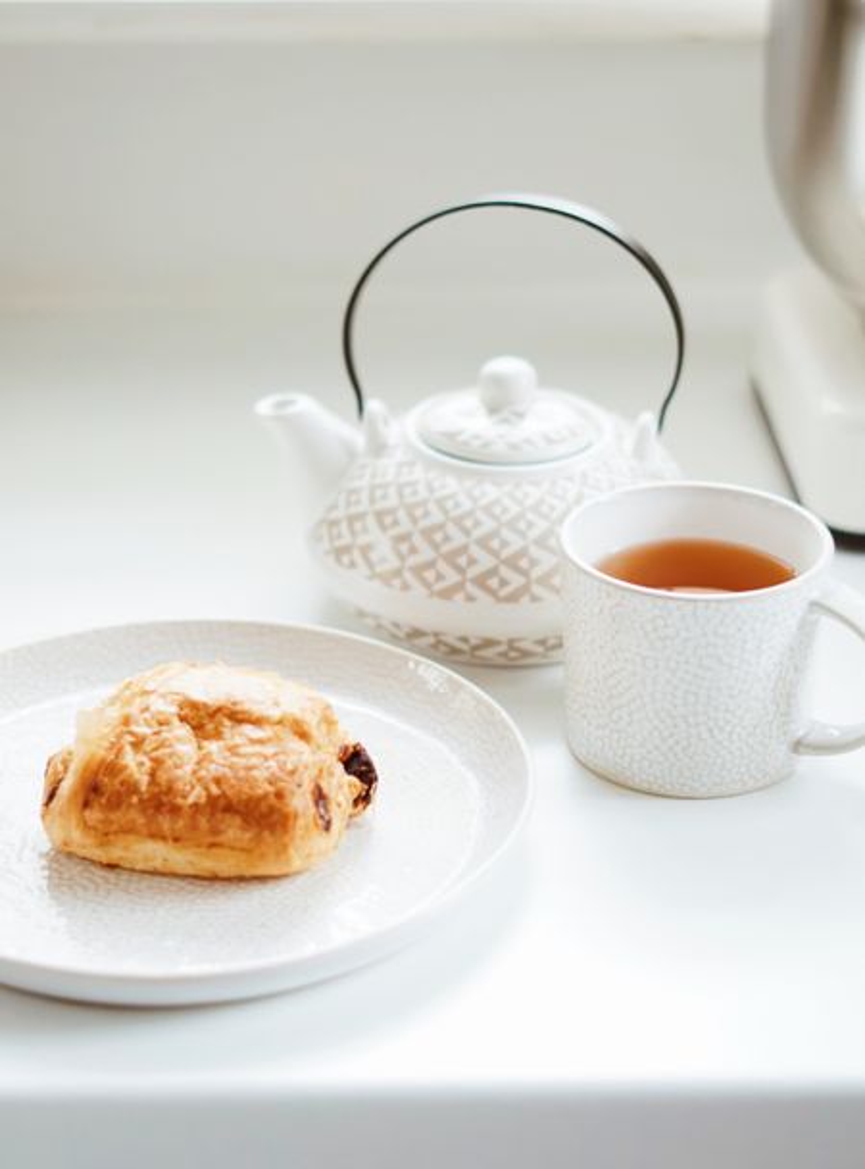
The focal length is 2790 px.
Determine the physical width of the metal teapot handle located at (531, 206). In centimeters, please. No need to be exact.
11 cm
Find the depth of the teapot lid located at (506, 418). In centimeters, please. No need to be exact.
102 cm
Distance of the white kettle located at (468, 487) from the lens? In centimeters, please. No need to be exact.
101 cm
